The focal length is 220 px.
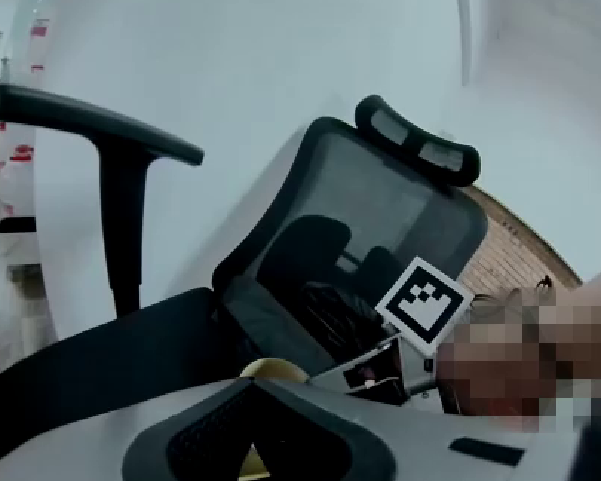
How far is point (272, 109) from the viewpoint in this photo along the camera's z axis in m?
0.504

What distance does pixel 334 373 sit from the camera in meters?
0.215

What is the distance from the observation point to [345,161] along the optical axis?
1.918 feet

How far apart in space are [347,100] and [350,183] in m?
0.328

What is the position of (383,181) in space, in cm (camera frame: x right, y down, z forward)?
(21.3, -15.0, 57.8)

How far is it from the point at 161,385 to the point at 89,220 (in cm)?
33.4

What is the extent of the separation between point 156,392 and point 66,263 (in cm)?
34.1

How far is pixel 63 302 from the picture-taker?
0.317 metres

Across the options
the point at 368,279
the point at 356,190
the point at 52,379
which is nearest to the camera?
the point at 52,379

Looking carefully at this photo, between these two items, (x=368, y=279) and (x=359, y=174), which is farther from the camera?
(x=359, y=174)

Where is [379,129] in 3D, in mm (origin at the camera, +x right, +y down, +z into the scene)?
(219, -298, 595)

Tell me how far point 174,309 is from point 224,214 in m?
0.312

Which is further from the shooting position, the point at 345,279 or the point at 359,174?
the point at 359,174

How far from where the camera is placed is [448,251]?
511 mm

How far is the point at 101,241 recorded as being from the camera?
34.6 centimetres

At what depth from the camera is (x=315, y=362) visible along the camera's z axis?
36.1 cm

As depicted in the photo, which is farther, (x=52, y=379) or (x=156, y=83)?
(x=156, y=83)

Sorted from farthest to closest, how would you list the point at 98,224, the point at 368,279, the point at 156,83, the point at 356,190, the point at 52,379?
the point at 356,190 > the point at 368,279 > the point at 98,224 > the point at 156,83 > the point at 52,379

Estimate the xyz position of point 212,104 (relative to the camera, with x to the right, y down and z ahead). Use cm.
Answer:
(-15.9, -27.3, 39.1)

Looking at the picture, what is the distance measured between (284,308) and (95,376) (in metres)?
0.335

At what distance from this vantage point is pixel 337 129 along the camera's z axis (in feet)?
1.989

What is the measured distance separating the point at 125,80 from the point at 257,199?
439mm

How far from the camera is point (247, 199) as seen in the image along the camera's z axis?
612 mm
